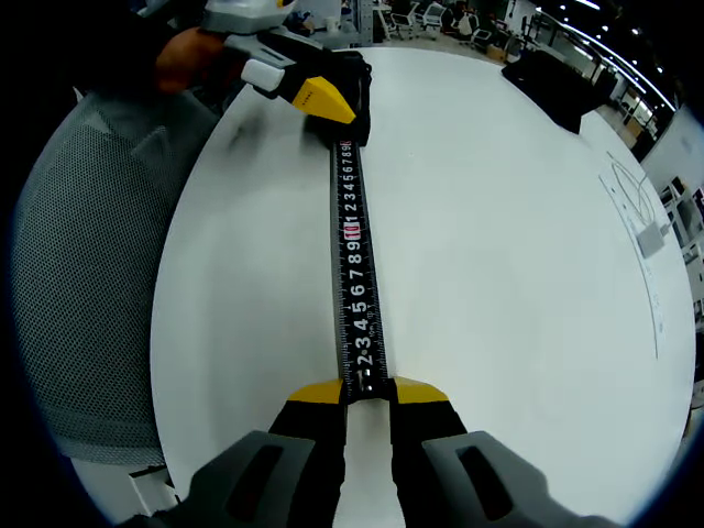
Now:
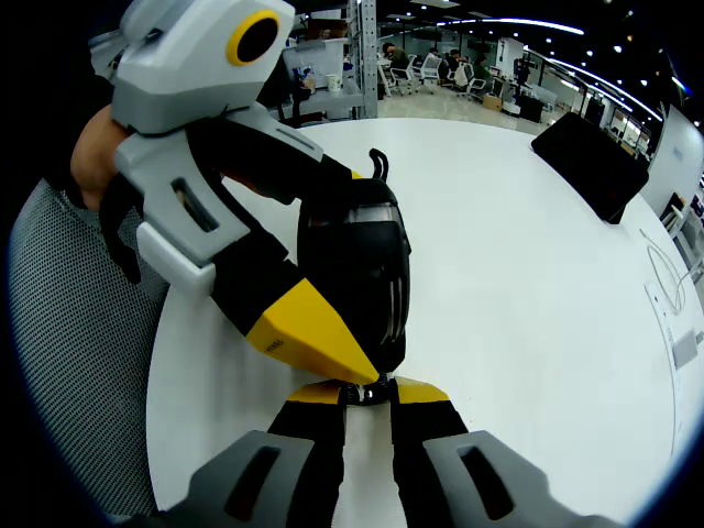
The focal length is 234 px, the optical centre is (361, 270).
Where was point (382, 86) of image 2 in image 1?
[381, 29]
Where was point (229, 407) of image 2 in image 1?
[253, 180]
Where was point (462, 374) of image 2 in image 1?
[412, 152]
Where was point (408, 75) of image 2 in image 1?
[409, 21]
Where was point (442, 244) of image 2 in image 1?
[404, 103]
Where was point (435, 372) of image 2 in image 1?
[393, 149]
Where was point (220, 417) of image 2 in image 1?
[244, 188]
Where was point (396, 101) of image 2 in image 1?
[396, 44]
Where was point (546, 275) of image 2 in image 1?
[484, 127]
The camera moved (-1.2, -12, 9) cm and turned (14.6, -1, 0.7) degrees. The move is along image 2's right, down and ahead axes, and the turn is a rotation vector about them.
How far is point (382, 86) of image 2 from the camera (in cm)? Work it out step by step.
Same point in image 1: (381, 29)
Lens distortion: too large to triangulate
Estimated depth ≈ 328.1 cm
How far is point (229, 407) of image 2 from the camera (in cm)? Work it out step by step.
Same point in image 1: (253, 180)
Lens distortion: too large to triangulate
Estimated depth ≈ 11.3 cm
